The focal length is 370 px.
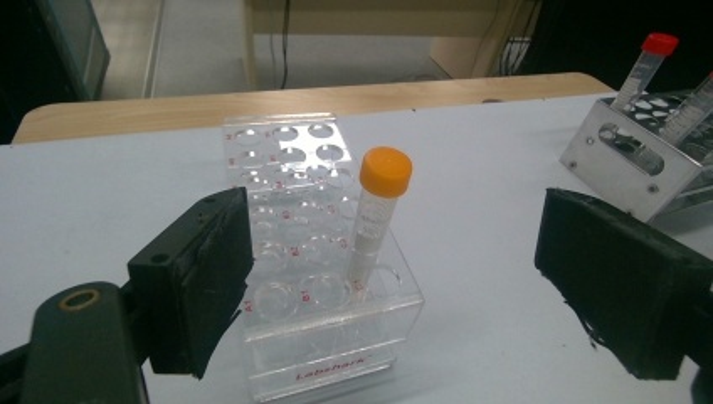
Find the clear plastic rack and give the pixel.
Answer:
(328,335)

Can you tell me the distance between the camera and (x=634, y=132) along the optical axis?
312mm

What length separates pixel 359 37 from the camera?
2422 mm

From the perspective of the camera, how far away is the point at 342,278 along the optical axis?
16.7 cm

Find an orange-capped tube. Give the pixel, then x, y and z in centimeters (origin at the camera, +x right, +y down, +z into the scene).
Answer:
(375,221), at (0.9, 0.9, 16.2)

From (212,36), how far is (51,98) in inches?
48.17

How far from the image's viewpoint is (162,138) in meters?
0.333

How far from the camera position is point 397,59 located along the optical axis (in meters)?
2.248

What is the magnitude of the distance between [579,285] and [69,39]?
1.616m

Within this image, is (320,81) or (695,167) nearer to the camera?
(695,167)

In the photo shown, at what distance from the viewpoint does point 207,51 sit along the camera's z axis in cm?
200.5

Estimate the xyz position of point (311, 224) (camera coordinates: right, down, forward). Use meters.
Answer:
(-0.023, 0.012, 0.190)

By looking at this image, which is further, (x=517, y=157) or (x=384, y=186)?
(x=517, y=157)

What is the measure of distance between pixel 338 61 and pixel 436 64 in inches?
24.35

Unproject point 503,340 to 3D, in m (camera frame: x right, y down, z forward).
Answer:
(0.094, 0.088, 0.231)

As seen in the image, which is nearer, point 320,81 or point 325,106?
point 325,106

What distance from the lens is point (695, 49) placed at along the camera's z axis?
0.928 metres

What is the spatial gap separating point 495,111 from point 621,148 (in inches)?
5.92

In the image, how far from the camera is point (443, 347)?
0.223 metres
